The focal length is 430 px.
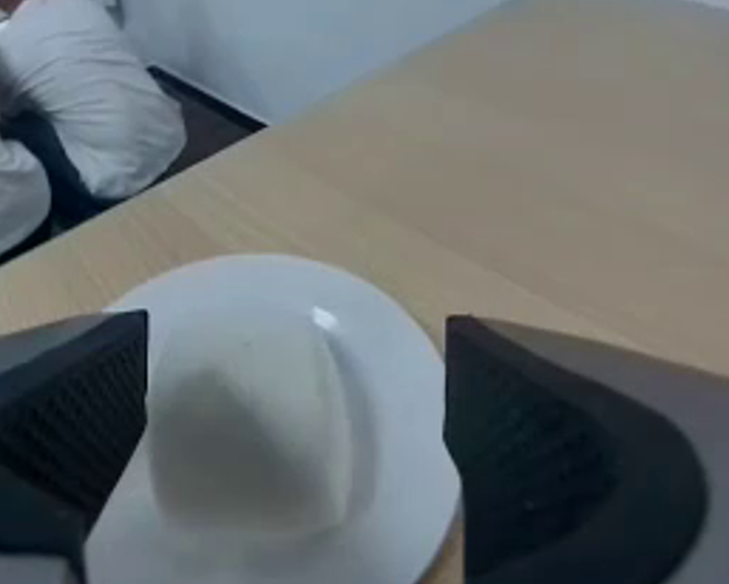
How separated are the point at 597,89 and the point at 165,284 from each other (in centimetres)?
36.2

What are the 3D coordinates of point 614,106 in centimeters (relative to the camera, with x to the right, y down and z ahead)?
(20.7, -13.2, 30.8)

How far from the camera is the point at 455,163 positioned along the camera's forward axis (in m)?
0.27

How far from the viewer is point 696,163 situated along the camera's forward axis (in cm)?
26.1

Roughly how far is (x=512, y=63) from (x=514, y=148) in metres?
0.14

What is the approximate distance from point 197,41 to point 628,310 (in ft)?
5.42

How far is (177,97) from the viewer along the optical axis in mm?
1654

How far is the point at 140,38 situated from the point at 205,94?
0.53 meters

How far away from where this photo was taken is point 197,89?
156.6cm

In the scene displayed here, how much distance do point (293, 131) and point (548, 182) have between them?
0.18 meters

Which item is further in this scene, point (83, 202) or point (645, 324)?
point (83, 202)

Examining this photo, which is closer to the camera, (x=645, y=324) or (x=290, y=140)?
(x=645, y=324)

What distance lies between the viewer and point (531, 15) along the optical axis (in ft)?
1.45

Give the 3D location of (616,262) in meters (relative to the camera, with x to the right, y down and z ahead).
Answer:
(0.128, -0.008, 0.215)

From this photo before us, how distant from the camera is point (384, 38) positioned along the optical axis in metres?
0.89

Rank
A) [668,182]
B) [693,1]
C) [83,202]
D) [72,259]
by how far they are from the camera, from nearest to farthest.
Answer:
[72,259], [668,182], [693,1], [83,202]

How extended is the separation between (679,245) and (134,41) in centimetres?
222.7

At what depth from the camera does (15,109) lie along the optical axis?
785mm

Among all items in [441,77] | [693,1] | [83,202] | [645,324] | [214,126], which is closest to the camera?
[645,324]

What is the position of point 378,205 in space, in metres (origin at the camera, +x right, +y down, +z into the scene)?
(0.009, -0.048, 0.247)

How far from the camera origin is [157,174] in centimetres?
98.1

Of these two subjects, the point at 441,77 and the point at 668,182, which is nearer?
the point at 668,182

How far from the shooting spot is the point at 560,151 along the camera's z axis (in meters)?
0.28
